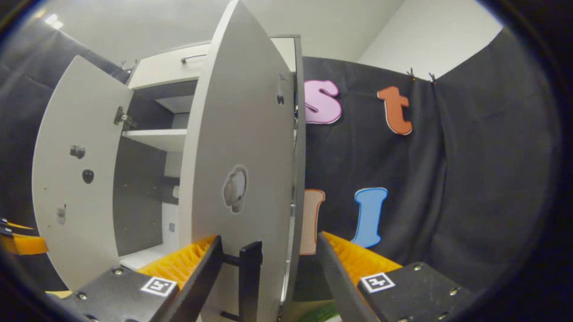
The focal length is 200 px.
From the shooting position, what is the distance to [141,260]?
0.377 m

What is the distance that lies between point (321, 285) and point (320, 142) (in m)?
0.752

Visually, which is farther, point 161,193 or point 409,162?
point 409,162

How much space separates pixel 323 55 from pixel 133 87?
2.250 metres

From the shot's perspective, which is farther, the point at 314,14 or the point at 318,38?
the point at 318,38

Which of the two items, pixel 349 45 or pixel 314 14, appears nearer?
pixel 314 14

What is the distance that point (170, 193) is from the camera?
2.096ft

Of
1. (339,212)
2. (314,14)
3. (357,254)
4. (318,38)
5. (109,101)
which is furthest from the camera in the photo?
(318,38)

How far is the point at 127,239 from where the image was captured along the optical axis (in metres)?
0.390

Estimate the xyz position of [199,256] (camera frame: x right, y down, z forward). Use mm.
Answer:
(-58, 76, 108)

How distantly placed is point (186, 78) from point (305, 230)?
2.408ft

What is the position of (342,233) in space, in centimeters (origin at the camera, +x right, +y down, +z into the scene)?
(24.1, 34.6, 73.7)

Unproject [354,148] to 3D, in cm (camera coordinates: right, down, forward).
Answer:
(28.6, -5.6, 76.5)

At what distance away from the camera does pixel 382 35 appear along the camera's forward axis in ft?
4.708

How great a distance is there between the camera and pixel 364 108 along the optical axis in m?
0.790

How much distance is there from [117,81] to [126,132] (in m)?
0.175

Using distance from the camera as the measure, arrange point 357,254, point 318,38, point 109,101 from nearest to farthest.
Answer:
point 357,254 → point 109,101 → point 318,38

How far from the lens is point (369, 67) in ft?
2.757

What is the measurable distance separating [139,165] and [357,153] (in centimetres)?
81.8

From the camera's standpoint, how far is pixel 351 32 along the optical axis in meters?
1.556

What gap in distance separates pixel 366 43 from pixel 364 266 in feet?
8.068

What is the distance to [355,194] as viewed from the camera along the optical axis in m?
0.748

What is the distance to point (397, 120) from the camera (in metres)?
0.781
